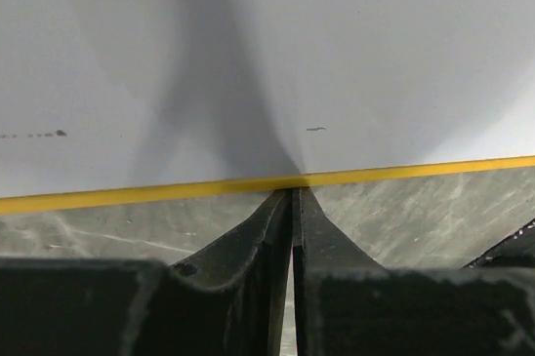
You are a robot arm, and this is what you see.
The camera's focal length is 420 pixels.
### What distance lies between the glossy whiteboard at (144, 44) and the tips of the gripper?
about 7.6 centimetres

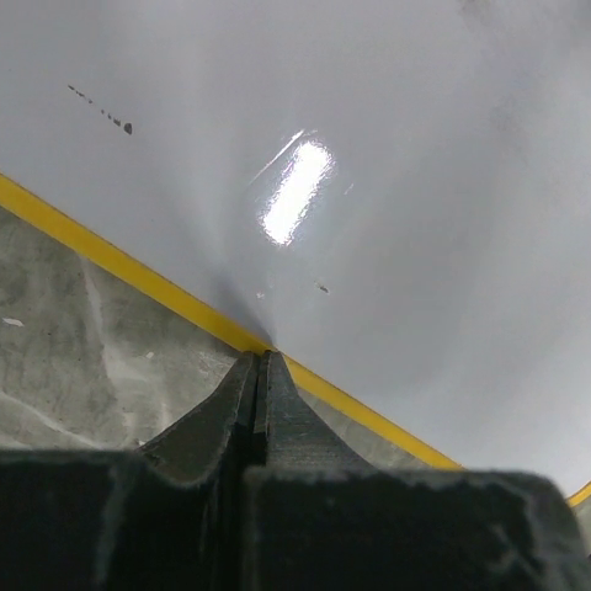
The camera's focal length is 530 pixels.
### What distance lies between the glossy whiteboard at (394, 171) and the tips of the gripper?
about 6.2 centimetres

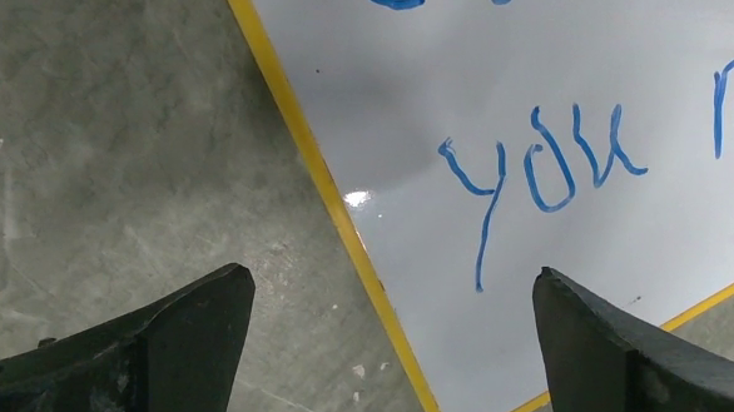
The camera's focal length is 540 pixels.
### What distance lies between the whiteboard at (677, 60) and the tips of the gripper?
about 14.6 centimetres

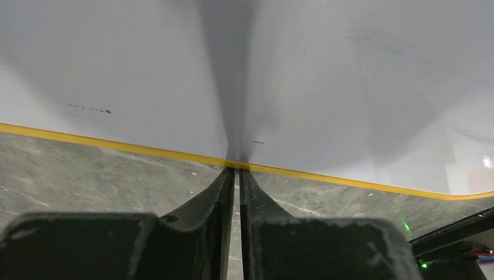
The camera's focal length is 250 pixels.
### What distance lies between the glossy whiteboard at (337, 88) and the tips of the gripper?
about 7.3 centimetres

